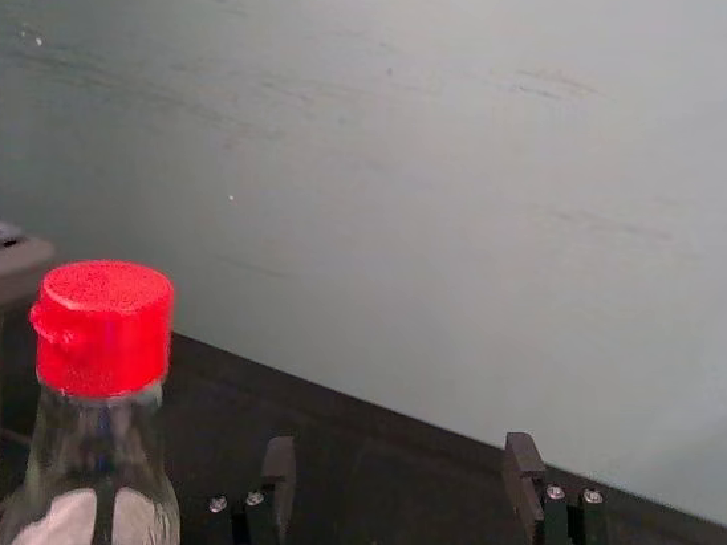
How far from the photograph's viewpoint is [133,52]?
27.28 inches

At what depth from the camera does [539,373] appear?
694mm

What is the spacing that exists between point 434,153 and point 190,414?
427 millimetres

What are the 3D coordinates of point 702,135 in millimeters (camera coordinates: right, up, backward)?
(371, 150, -563)

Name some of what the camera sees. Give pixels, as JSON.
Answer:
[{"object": "bottle", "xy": [97, 419]}]

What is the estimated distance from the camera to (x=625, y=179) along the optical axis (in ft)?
1.955

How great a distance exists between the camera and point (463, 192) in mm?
646

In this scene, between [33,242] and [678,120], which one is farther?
[678,120]

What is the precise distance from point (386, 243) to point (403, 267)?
0.039 m

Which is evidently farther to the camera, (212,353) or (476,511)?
(212,353)

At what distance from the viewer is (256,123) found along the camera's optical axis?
0.682 meters

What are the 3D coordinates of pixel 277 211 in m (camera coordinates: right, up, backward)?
(-0.116, 0.083, -0.712)

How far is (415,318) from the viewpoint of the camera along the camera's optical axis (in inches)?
28.03

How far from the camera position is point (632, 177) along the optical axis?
0.593 metres

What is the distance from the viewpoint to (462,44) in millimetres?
596

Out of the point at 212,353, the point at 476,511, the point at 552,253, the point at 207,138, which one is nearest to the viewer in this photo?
the point at 476,511

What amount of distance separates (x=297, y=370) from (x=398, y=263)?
23.0cm

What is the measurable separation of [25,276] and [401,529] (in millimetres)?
244
